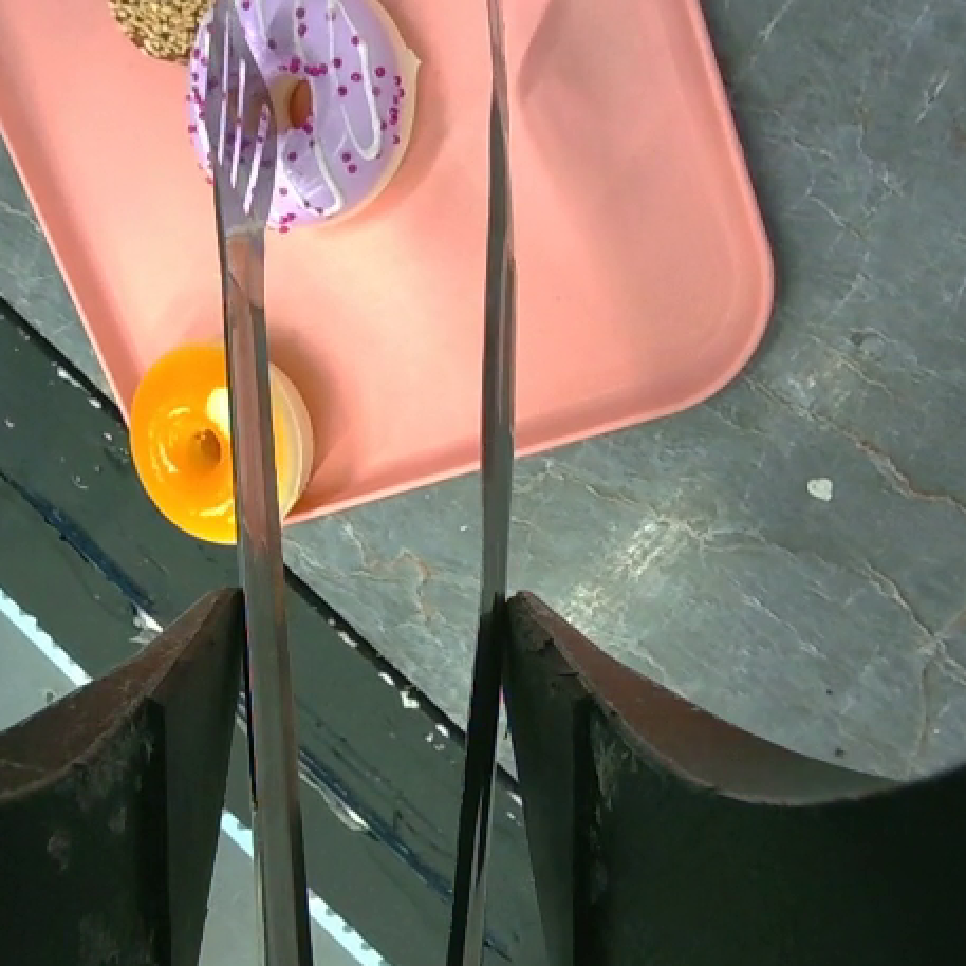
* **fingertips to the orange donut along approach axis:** 12.0 cm
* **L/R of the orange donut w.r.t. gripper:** left
